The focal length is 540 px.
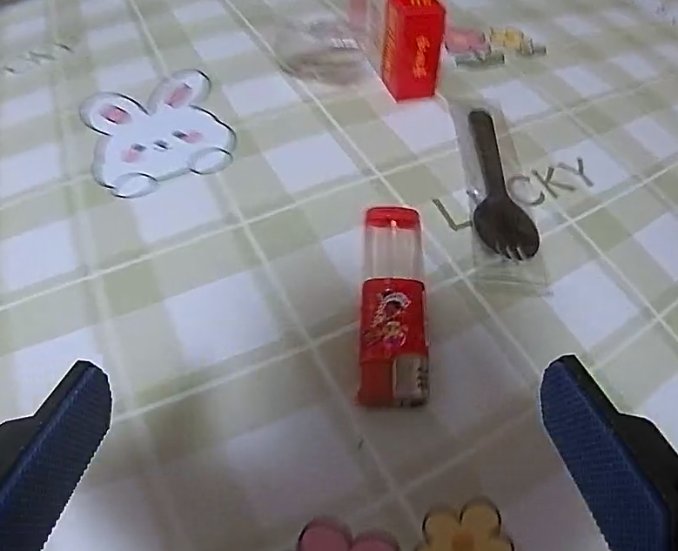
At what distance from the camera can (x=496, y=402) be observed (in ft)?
0.579

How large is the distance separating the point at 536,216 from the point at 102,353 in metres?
0.190

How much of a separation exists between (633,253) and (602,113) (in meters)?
0.111

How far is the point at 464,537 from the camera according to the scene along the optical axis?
0.487 feet

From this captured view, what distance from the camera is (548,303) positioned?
0.663 feet

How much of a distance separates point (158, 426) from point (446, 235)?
0.445 feet

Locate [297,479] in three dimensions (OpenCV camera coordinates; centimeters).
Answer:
(-1.3, 6.4, 15.9)

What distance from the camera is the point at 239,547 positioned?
0.474 feet

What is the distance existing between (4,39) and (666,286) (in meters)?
0.458

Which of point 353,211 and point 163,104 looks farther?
point 163,104

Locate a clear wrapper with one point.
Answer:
(500, 197)

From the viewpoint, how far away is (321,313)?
0.196 meters

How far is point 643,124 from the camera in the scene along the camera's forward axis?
281 mm

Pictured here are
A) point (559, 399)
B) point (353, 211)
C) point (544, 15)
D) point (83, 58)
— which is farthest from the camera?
point (544, 15)

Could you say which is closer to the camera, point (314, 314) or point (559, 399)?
point (559, 399)

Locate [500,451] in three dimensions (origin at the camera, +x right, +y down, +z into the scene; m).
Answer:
(0.053, 0.059, 0.166)

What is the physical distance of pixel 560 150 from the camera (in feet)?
0.852

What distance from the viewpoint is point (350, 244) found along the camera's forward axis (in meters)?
0.217
